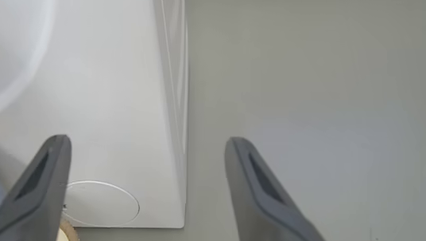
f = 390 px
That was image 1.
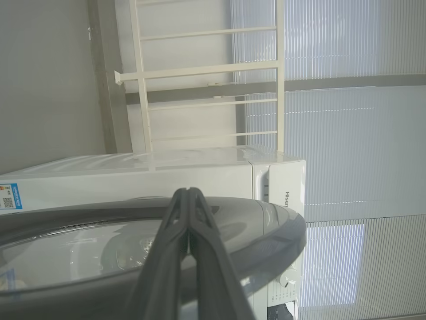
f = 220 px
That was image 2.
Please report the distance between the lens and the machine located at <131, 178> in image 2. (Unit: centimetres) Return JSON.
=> {"estimate_cm": 45.1}
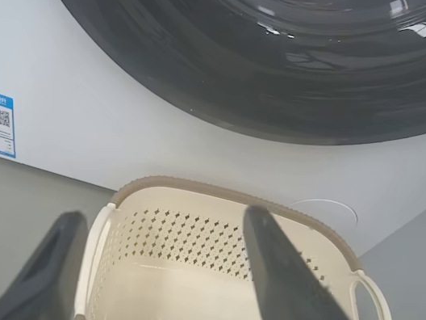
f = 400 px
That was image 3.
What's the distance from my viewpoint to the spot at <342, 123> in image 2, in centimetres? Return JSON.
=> {"estimate_cm": 129.5}
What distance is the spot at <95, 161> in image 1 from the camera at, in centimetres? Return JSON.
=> {"estimate_cm": 41.1}
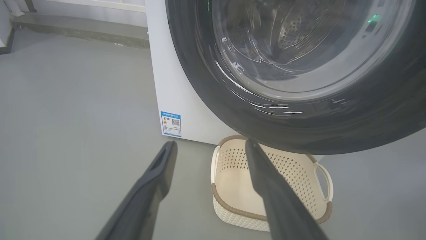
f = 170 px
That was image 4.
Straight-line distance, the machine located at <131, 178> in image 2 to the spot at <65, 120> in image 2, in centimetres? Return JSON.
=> {"estimate_cm": 47.4}
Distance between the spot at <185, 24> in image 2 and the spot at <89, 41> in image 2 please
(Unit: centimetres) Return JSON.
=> {"estimate_cm": 49.1}
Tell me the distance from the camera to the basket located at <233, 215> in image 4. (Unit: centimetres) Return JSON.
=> {"estimate_cm": 35.8}
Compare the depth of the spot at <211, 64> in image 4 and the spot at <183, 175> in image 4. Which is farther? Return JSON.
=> {"estimate": "spot at <183, 175> in image 4"}
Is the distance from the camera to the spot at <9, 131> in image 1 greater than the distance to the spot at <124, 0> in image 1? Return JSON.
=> {"estimate": true}
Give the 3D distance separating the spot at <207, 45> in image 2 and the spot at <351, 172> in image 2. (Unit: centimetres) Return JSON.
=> {"estimate_cm": 112.7}
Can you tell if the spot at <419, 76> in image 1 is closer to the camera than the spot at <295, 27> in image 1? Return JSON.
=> {"estimate": true}
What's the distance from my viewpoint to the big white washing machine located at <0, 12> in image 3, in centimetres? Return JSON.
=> {"estimate_cm": 32.4}
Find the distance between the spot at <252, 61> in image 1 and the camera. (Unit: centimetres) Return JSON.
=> {"estimate_cm": 77.1}
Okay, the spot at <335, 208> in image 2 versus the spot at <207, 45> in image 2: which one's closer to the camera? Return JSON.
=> {"estimate": "spot at <207, 45> in image 2"}
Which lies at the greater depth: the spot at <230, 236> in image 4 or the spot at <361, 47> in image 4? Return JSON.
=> {"estimate": "spot at <230, 236> in image 4"}
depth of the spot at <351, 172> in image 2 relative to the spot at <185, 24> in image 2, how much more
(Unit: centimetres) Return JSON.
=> {"estimate_cm": 27.4}
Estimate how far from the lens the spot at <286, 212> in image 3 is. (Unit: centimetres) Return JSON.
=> {"estimate_cm": 44.1}
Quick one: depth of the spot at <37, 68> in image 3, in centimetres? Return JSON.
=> {"estimate_cm": 36.7}
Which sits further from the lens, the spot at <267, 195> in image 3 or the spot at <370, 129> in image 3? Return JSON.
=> {"estimate": "spot at <267, 195> in image 3"}
